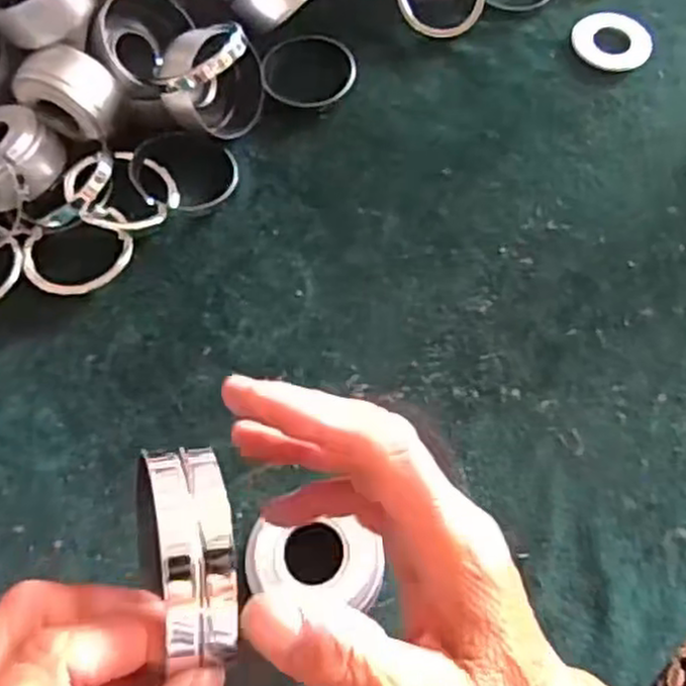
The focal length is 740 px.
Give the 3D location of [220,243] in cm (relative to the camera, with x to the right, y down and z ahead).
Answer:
(-7.9, -6.5, 48.4)

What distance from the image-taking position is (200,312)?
0.465 m

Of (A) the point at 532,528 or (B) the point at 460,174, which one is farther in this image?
(B) the point at 460,174

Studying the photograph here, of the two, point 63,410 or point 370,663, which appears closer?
point 370,663

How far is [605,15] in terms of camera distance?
21.22 inches

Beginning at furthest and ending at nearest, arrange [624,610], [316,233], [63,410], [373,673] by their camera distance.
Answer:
[316,233], [63,410], [624,610], [373,673]

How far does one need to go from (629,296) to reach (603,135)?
0.430 ft

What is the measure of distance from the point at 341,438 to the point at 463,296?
0.256m

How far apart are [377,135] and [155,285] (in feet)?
0.609

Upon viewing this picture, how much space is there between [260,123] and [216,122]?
1.18 inches

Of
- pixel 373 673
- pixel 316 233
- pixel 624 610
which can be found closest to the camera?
pixel 373 673

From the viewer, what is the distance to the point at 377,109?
526 mm

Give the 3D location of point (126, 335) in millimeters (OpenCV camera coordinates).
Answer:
(-130, -5, 458)

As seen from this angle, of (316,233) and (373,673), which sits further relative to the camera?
(316,233)

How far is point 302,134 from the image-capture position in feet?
1.711

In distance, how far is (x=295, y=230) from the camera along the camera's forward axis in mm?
485

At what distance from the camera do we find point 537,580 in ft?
1.275

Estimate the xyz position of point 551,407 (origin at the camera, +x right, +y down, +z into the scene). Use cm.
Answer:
(12.2, 3.8, 42.4)

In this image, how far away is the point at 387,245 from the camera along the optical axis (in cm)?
48.0

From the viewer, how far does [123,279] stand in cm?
47.4

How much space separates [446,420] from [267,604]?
0.241m

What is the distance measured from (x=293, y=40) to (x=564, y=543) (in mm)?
395

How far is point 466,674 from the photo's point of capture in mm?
206
